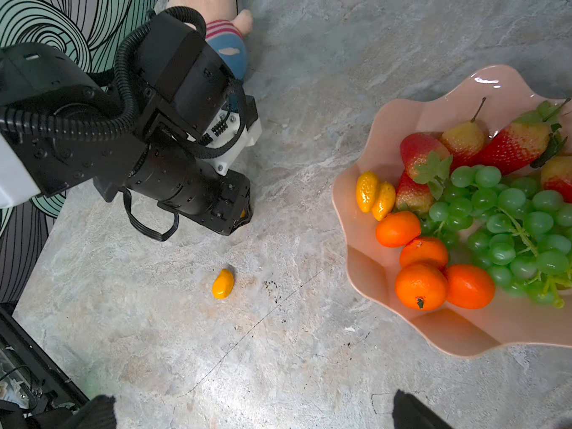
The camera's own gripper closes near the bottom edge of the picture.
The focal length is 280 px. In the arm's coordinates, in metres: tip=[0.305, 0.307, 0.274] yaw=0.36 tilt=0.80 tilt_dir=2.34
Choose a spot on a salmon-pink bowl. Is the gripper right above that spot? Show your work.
Salmon-pink bowl: at (482, 345)
Where the gripper would land: (332, 350)
Error right in the picture ≈ 0.130 m
Error up in the picture ≈ 0.010 m
Picture right, in the arm's axes = (cos(yaw), sin(yaw)) = (cos(0.36), sin(0.36)) = (0.936, 0.352)
Picture up, in the arm's axes = (-sin(yaw), cos(yaw)) = (-0.352, 0.936)
Move = error right × picture right + error up × picture up = 0.130 × (0.936, 0.352) + 0.010 × (-0.352, 0.936) = (0.118, 0.055) m
New position = tip + move = (0.305, 0.307) + (0.118, 0.055) = (0.423, 0.362) m
Distance to move = √(0.118² + 0.055²) = 0.130 m
Lined up (within 0.02 m)? 0.130 ≥ 0.02, so no
